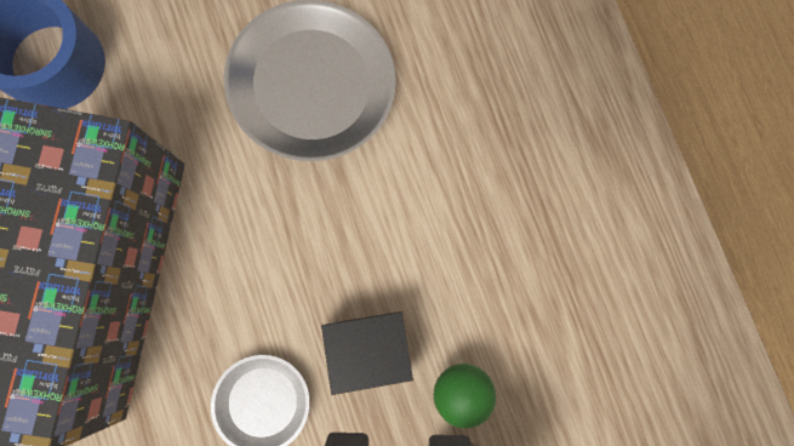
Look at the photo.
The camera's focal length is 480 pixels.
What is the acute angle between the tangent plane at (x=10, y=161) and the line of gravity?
90 degrees

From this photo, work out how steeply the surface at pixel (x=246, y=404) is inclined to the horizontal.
0 degrees

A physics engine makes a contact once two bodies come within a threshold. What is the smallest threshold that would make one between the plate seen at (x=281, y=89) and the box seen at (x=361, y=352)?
15.6 cm

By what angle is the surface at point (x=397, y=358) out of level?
0 degrees

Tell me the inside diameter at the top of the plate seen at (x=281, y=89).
16.3 cm

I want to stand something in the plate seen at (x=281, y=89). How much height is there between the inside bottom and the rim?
1.0 cm

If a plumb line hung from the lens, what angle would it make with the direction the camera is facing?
11 degrees

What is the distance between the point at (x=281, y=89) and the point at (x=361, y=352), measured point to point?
27.4 cm

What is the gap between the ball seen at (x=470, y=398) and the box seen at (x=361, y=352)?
2.3 cm

